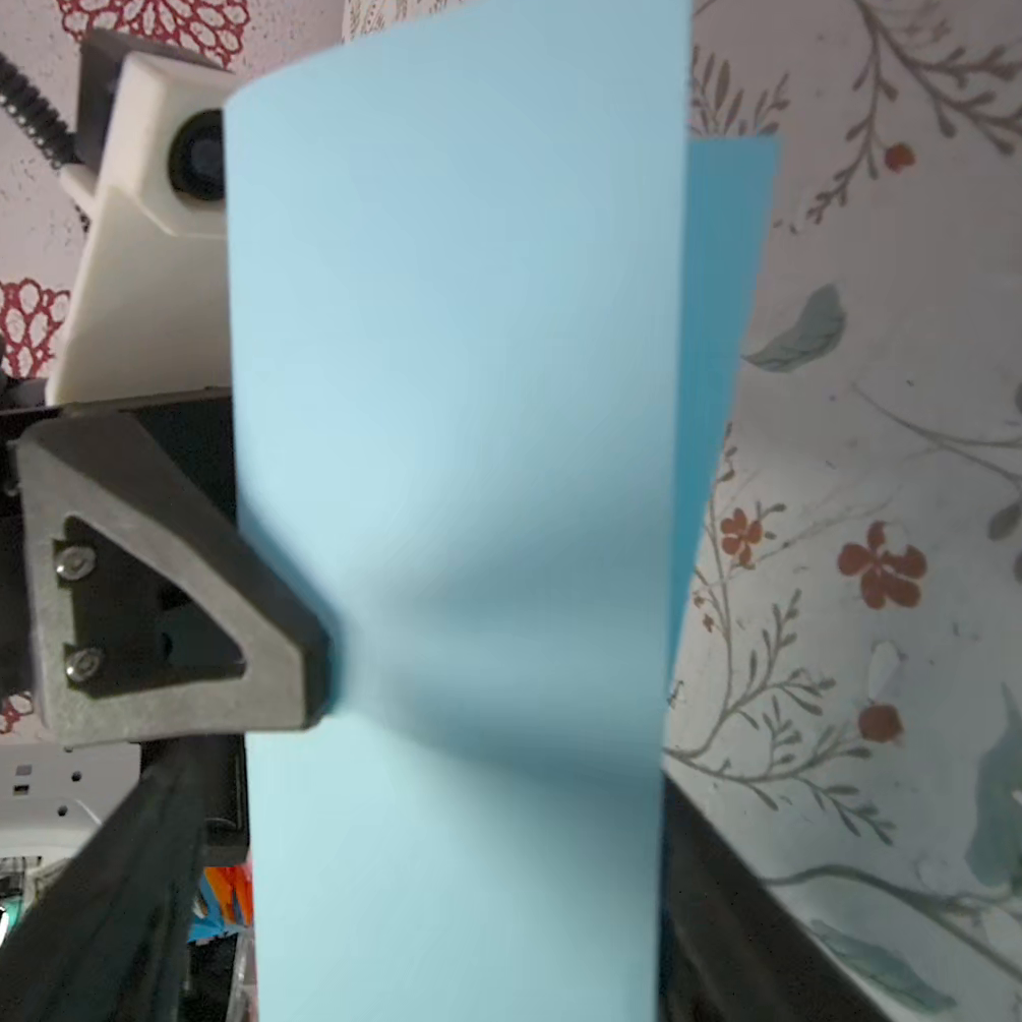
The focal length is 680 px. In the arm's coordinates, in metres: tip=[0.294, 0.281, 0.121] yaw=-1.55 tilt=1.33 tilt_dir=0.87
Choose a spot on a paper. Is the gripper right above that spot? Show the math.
Paper: at (454, 348)
Where the gripper would land: (937, 739)
Error right in the picture: about 0.026 m (measured parallel to the ground, though from here the point appears left of the landing spot)
Error up in the picture: about 0.053 m
Picture right, in the arm's axes = (cos(yaw), sin(yaw)) = (cos(-1.55), sin(-1.55)) = (0.021, -1.000)
Picture up, in the arm's axes = (-sin(yaw), cos(yaw)) = (1.000, 0.021)
Move = error right * picture right + error up * picture up = 0.026 * (0.021, -1.000) + 0.053 * (1.000, 0.021) = (0.054, -0.025) m
Goal = tip + move = (0.294, 0.281) + (0.054, -0.025) = (0.348, 0.256) m
Distance to move = sqrt(0.054^2 + (-0.025)^2) = 0.060 m
Lined up (within 0.02 m)? 0.060 >= 0.02, so no
